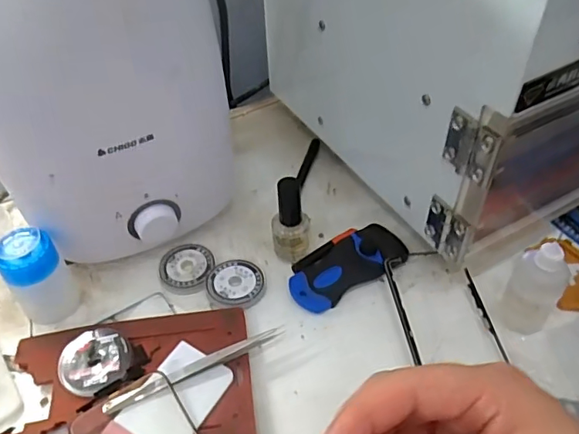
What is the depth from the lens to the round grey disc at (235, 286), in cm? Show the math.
Edges: (205, 283), (265, 283)
True size across the view: about 4.9 cm
Apparent size = 265 - 205 = 60 px
Focal length: about 510 px
Depth = focal length * true size / apparent size = 510 * 4.9 / 60 = 41.6 cm
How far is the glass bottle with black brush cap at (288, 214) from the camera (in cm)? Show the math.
Edges: (290, 176), (290, 263)
True size across the view: about 7.1 cm
Apparent size = 263 - 176 = 87 px
Depth = focal length * true size / apparent size = 510 * 7.1 / 87 = 41.6 cm
